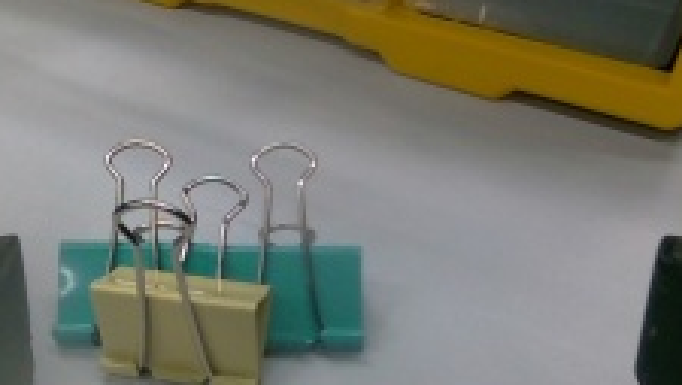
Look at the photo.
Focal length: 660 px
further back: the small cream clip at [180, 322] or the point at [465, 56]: point at [465, 56]
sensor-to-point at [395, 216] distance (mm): 224
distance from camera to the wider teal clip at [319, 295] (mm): 176
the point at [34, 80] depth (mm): 295
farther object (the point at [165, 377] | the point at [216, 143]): point at [216, 143]
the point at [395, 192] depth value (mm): 235
